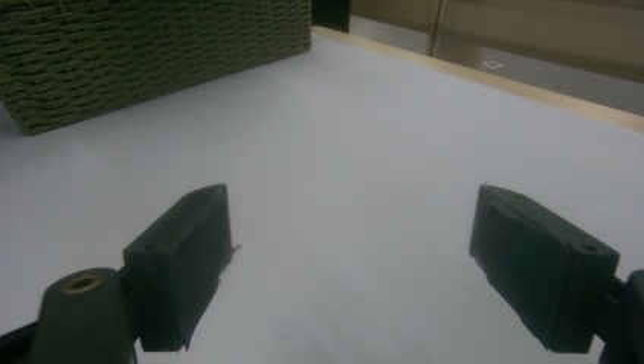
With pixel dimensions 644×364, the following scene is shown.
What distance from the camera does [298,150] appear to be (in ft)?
1.008

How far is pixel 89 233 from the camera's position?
230mm

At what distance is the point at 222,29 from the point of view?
41.0cm

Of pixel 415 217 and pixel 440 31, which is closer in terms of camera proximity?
pixel 415 217

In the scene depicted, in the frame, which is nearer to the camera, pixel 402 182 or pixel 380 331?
pixel 380 331

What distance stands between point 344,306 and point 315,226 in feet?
0.210

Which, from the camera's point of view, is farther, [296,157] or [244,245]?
[296,157]

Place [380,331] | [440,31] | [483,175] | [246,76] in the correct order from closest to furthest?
[380,331] → [483,175] → [246,76] → [440,31]

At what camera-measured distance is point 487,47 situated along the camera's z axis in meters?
1.554

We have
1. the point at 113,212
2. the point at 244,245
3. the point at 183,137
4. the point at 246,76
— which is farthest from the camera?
the point at 246,76

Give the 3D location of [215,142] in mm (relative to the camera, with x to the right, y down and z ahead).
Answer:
(-102, -38, 318)

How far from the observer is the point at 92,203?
0.835ft

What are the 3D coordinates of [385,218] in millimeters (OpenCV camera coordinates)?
(45, 26, 238)

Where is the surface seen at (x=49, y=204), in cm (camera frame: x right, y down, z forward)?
(-21.0, 1.8, 25.3)

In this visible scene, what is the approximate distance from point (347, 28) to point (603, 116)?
50.59 inches

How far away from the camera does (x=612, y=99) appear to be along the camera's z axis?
1.713m

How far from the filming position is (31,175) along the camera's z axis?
28.1 cm

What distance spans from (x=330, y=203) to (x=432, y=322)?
0.108 meters

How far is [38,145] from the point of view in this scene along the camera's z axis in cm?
31.9

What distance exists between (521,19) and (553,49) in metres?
0.185

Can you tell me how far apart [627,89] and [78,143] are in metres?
2.257

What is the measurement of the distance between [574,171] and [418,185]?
0.134 meters

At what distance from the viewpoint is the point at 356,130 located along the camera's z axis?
333 mm
